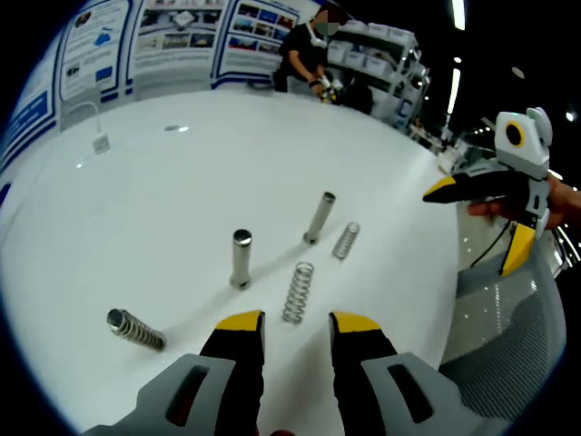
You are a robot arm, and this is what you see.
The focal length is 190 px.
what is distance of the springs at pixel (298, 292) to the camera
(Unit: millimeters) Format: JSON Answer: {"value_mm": 153}
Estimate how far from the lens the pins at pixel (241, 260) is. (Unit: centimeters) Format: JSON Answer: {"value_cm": 12}
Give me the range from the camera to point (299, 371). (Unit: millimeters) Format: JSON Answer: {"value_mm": 106}
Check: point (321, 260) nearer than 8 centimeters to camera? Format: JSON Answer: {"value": false}
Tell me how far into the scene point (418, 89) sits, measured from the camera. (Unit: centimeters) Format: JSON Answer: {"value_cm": 209}
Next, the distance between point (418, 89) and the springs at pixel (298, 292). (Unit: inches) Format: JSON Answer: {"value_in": 142}
